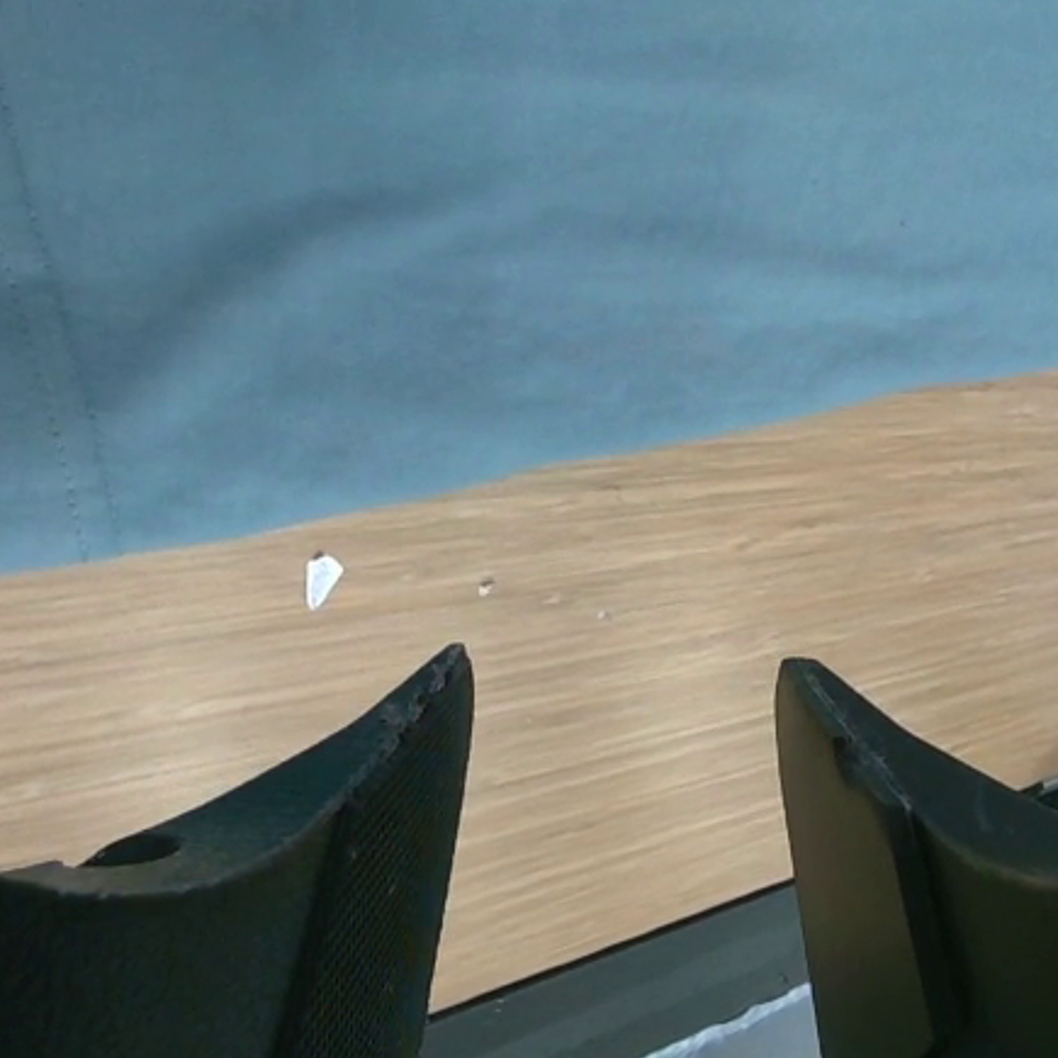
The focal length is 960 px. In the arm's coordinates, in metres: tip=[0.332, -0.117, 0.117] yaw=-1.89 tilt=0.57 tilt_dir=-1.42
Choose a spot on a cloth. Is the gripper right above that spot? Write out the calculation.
Cloth: pixel (268, 239)
Going straight down, the gripper lands at: (414, 399)
Offset right in the image: about -0.024 m
Offset up in the image: about 0.040 m
Image right, in the arm's axes = (cos(yaw), sin(yaw)) = (cos(-1.89), sin(-1.89)) = (-0.314, -0.949)
Image up, in the arm's axes = (-sin(yaw), cos(yaw)) = (0.949, -0.314)
Move = offset right * image right + offset up * image up = -0.024 * (-0.314, -0.949) + 0.040 * (0.949, -0.314) = (0.045, 0.010) m
New position = tip + move = (0.332, -0.117) + (0.045, 0.010) = (0.377, -0.107) m
Length of the move = sqrt(0.045^2 + 0.010^2) = 0.046 m
Lined up (within 0.02 m)? 0.046 >= 0.02, so no
